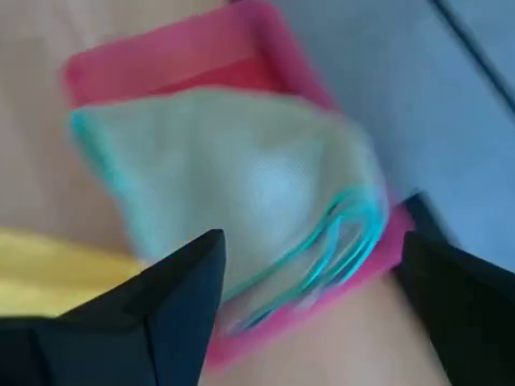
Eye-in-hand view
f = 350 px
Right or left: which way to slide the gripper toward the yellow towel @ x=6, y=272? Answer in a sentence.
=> For alignment with the yellow towel @ x=6, y=272, the direction of travel is left.
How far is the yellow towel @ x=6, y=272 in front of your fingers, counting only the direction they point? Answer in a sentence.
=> Projected onto the approach axis, the distance from the fingertips to the yellow towel @ x=6, y=272 comes to 5.5 in.
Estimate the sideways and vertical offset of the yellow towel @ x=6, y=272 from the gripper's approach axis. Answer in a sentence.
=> The sideways and vertical offset from the gripper's axis to the yellow towel @ x=6, y=272 is 8.7 in left and 4.0 in down.
